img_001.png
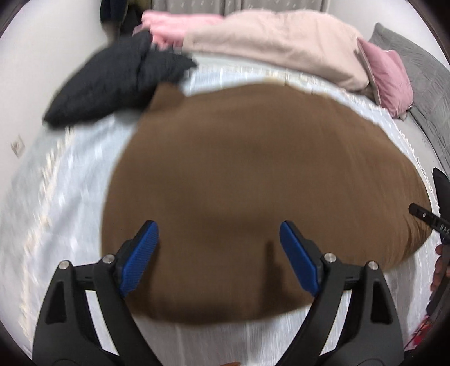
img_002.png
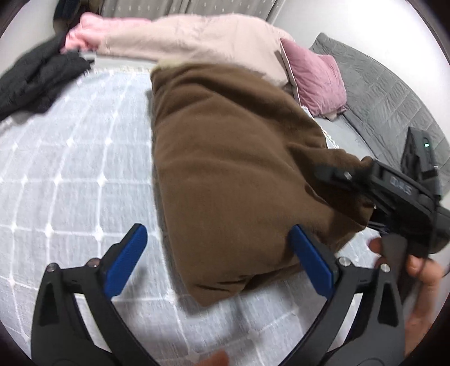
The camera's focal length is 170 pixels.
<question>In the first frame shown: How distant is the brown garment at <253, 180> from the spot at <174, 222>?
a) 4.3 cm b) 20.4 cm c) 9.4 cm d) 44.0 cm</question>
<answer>c)</answer>
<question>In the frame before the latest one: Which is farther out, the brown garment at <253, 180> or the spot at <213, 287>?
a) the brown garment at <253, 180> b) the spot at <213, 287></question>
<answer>a)</answer>
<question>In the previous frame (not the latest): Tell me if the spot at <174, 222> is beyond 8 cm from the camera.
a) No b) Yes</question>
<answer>b)</answer>
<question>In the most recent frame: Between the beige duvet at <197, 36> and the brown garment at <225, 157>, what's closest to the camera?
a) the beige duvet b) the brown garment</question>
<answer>b)</answer>
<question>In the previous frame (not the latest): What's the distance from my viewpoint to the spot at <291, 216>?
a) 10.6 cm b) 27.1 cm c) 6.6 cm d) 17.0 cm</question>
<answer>d)</answer>
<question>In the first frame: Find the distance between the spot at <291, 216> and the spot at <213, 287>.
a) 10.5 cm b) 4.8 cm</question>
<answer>a)</answer>
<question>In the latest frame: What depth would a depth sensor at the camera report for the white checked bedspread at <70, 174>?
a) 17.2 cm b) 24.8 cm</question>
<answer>a)</answer>
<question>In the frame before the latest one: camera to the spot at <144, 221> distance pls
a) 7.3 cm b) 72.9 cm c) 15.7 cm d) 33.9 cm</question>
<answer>c)</answer>
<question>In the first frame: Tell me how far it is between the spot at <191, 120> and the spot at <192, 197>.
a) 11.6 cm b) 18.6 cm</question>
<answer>a)</answer>
